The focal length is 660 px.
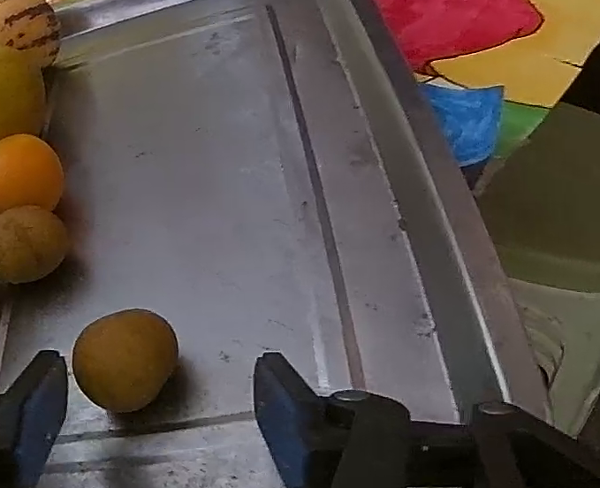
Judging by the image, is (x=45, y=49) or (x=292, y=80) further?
(x=45, y=49)

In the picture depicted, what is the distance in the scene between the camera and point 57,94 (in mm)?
288

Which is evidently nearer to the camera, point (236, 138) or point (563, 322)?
point (236, 138)

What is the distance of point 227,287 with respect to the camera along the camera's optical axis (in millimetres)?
202

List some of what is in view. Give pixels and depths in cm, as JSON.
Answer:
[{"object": "small brown fruit", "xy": [125, 359], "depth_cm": 16.5}]

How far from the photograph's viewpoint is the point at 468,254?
7.01 inches

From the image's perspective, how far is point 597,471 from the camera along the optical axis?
7.7cm

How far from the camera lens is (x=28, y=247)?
0.660 feet

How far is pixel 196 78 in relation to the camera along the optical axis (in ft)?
0.910

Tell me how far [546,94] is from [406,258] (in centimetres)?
11.5

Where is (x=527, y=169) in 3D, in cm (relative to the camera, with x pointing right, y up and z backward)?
(22.5, 6.9, -61.8)

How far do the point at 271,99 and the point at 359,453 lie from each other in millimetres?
196

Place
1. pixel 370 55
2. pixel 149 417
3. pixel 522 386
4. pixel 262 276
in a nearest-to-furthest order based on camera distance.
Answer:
pixel 522 386 < pixel 149 417 < pixel 262 276 < pixel 370 55

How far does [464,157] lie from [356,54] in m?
0.070

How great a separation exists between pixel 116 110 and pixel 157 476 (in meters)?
0.168

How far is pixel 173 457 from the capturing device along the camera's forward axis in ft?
0.545

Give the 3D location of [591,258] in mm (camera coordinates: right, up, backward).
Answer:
(262, -15, -548)

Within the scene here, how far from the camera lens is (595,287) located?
55.0 centimetres
